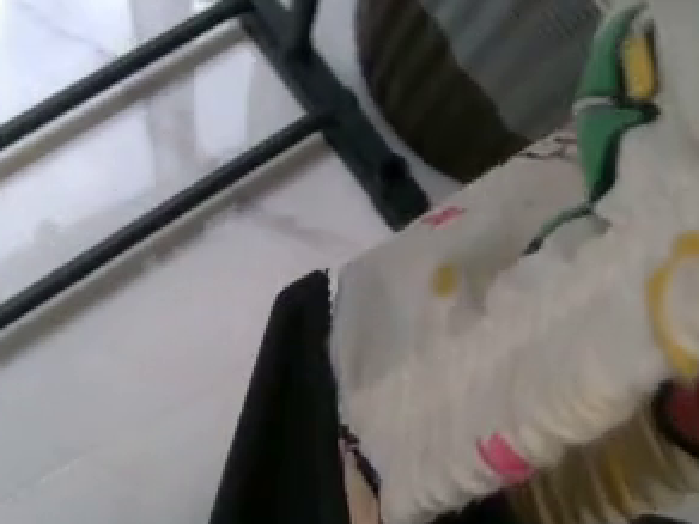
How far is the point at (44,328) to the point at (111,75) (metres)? Close to 0.236 metres.
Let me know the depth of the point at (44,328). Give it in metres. 0.635 metres, roughly.
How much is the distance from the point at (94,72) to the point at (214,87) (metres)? Roughly 0.109 metres.
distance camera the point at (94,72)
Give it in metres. 0.694 metres, roughly.
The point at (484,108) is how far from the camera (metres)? Maybe 0.628 metres.
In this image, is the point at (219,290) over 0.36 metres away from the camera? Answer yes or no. Yes.
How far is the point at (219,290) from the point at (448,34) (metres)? Around 0.277 metres.
